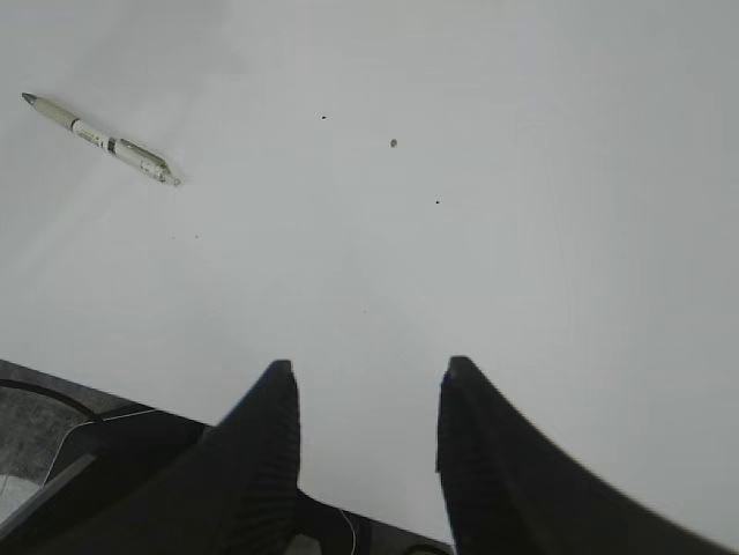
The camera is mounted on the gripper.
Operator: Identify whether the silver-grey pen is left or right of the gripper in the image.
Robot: Left.
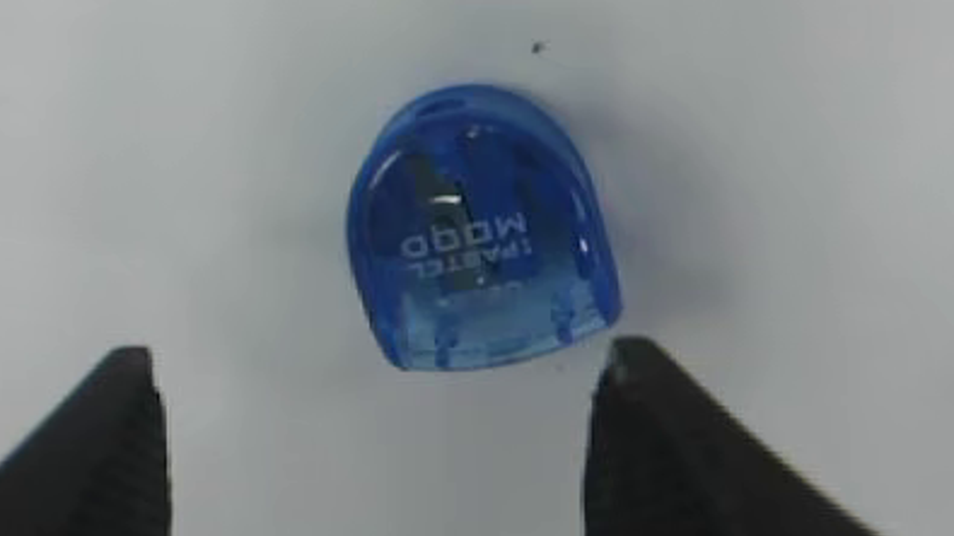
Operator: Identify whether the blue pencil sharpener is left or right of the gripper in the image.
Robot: Right.
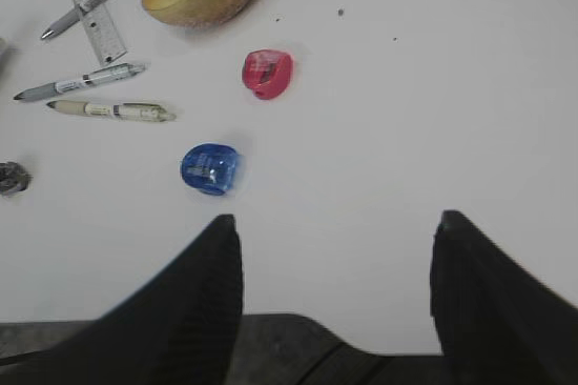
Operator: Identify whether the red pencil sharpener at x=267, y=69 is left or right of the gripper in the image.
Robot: Left.
